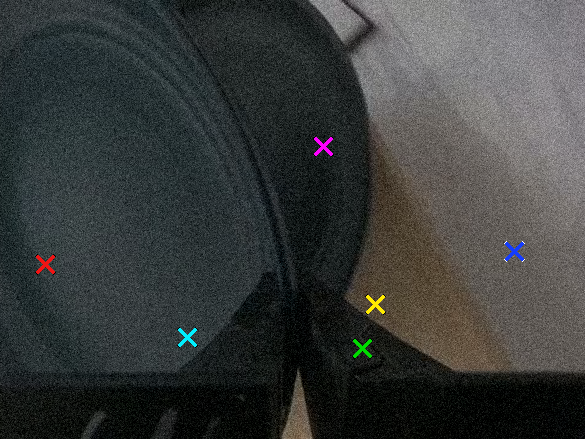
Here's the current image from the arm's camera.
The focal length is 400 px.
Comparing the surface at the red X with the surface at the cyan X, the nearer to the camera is the surface at the cyan X.
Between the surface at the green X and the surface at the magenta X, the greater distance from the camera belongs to the surface at the magenta X.
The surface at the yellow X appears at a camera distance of 173 mm.
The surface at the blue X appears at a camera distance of 269 mm.
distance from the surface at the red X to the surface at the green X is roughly 174 mm
